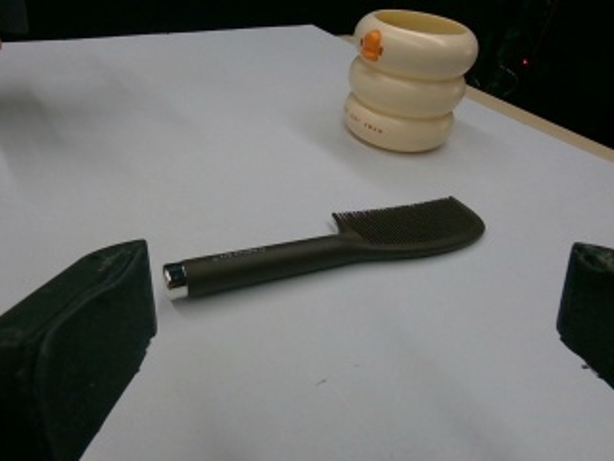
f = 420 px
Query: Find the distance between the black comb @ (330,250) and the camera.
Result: Looking through the camera, the black comb @ (330,250) is about 24.0 cm away.
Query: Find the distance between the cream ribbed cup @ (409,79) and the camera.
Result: Looking through the camera, the cream ribbed cup @ (409,79) is about 32.5 cm away.
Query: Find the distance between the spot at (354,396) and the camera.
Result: Looking through the camera, the spot at (354,396) is about 18.6 cm away.
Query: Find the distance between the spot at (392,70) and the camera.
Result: Looking through the camera, the spot at (392,70) is about 32.2 cm away.
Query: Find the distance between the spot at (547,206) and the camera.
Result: Looking through the camera, the spot at (547,206) is about 32.2 cm away.
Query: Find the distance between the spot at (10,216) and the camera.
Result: Looking through the camera, the spot at (10,216) is about 25.9 cm away.
